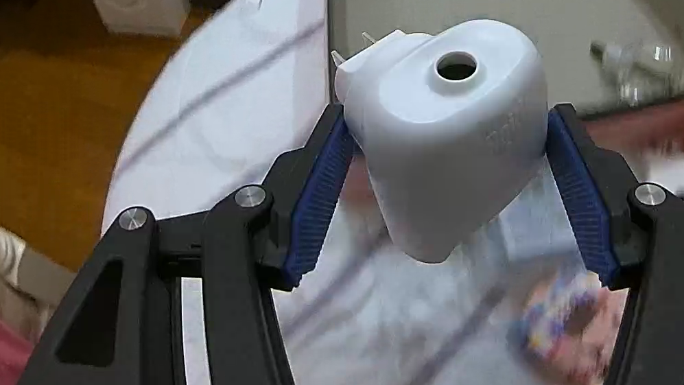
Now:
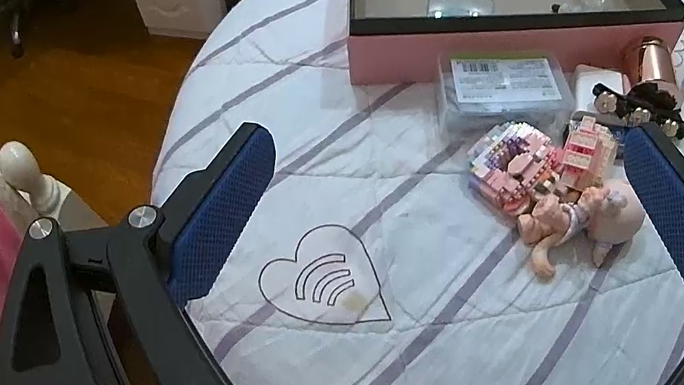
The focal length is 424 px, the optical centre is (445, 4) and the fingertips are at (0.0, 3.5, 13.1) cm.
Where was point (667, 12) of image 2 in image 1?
out of view
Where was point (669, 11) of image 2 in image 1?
out of view
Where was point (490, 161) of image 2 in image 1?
[555, 328]
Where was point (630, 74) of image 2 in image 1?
out of view
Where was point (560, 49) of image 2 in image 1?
[626, 134]
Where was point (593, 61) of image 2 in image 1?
[660, 139]
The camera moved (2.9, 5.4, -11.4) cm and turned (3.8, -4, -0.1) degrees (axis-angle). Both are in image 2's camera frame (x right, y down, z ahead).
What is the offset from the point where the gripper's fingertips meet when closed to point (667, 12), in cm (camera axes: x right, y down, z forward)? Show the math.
Match in image 1: out of view, so can't triangulate
Depth by eye ≈ 32.0 cm
Right of the camera ≈ 18.5 cm
Down from the camera ≈ 0.7 cm
Offset = (right, down, depth) - fingertips = (18.5, 0.7, 32.0) - (0.0, 3.5, 13.1) = (18.5, -2.8, 18.9) cm
Between the fingers? no
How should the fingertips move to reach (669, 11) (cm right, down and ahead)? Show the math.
Match in image 1: out of view, so can't triangulate
Depth by eye ≈ 32.1 cm
Right of the camera ≈ 18.9 cm
Down from the camera ≈ 0.6 cm
Offset = (right, down, depth) - fingertips = (18.9, 0.6, 32.1) - (0.0, 3.5, 13.1) = (18.9, -2.9, 19.0) cm
Between the fingers? no
